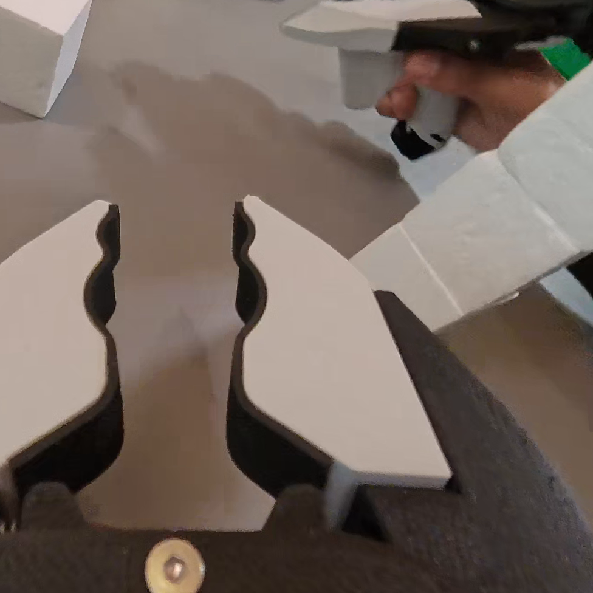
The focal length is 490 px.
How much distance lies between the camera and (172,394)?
18.7 centimetres

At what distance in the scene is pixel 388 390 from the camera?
8.1 cm

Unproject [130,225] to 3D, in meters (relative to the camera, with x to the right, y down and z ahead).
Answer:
(-0.077, -0.032, 0.211)

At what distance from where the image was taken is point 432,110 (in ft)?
1.002

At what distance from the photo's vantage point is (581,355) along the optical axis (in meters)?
0.362

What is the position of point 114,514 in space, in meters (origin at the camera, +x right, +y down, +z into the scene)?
(-0.060, 0.070, 0.157)

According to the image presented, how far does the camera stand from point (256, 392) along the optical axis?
0.249ft

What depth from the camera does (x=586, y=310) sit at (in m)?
0.398

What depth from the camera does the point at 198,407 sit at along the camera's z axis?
19.1 centimetres

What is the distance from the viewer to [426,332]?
0.305 feet

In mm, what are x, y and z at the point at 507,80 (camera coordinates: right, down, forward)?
(106, -117, 282)

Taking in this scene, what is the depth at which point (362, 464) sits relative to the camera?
7.1 cm
